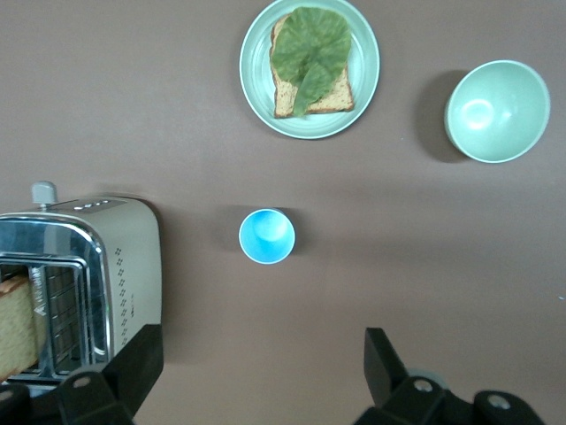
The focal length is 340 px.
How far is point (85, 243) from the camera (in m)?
0.38
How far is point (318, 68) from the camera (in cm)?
46.9
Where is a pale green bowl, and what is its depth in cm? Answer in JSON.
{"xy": [498, 108], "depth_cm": 49.9}
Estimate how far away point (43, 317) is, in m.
0.40
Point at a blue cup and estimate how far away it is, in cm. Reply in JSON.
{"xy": [266, 230], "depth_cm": 54.4}
